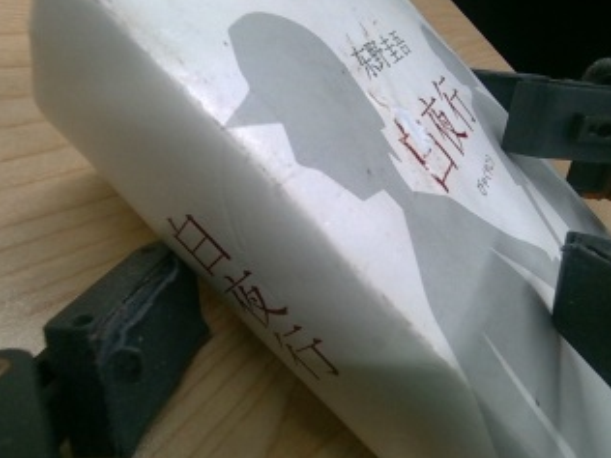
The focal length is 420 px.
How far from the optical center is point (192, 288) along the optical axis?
0.269 ft

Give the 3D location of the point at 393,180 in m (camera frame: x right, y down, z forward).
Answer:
(0.017, -0.009, 0.079)

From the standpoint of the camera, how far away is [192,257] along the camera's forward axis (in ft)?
0.237

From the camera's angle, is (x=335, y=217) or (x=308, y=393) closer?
(x=335, y=217)

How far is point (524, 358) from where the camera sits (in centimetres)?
7.8

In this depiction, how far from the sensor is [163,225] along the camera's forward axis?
0.236 feet

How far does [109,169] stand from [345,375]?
5.3cm

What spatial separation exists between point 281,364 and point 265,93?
6.9 centimetres

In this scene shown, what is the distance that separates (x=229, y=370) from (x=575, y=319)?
0.076m

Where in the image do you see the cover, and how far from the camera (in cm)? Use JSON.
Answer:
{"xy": [356, 192], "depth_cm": 7.0}

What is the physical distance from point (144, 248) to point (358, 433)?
54 mm

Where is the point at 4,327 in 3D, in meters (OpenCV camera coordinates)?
(-0.057, 0.019, 0.082)

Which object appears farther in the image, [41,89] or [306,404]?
[306,404]

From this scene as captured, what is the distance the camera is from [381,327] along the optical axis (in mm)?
64

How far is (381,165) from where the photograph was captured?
79 mm

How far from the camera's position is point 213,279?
0.072m

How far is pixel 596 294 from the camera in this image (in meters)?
0.075
